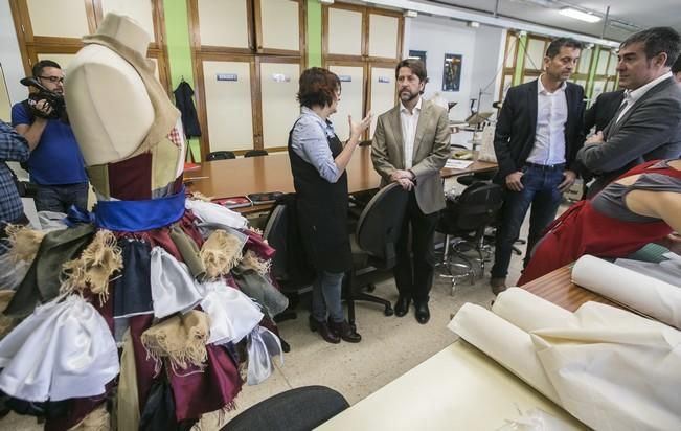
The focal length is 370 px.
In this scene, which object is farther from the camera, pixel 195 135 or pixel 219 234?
pixel 195 135

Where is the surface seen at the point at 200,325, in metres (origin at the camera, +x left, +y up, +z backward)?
(0.30, -0.24, -0.79)

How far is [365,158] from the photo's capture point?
11.5 feet

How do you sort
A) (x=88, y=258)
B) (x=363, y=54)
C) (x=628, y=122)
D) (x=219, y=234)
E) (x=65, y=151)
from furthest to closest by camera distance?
1. (x=363, y=54)
2. (x=65, y=151)
3. (x=628, y=122)
4. (x=219, y=234)
5. (x=88, y=258)

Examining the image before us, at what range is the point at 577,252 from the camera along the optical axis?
1.34m

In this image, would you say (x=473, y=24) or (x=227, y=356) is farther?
(x=473, y=24)

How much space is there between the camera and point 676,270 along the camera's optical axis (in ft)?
3.87

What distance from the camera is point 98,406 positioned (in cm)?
80

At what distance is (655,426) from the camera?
63cm

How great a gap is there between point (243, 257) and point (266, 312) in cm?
17

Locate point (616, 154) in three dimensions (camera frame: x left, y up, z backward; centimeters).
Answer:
(-139, 31, -184)

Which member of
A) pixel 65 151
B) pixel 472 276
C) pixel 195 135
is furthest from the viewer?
pixel 195 135

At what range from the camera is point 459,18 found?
437 cm

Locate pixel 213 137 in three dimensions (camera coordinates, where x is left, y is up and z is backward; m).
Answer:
(1.66, 1.02, -4.79)

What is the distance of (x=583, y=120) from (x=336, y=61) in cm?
371

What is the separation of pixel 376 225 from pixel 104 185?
4.61 feet

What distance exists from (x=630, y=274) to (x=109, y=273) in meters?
1.35

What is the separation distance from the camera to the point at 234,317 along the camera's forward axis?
2.91ft

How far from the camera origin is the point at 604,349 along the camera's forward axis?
2.33 ft

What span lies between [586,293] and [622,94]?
2.22 meters

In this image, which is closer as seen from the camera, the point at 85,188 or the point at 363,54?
the point at 85,188

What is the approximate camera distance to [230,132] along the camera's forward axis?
4875mm

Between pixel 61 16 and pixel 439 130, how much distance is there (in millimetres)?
3918
